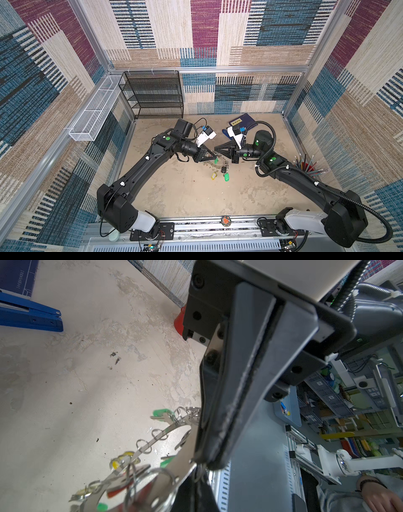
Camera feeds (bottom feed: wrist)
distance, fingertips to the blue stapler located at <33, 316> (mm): 398
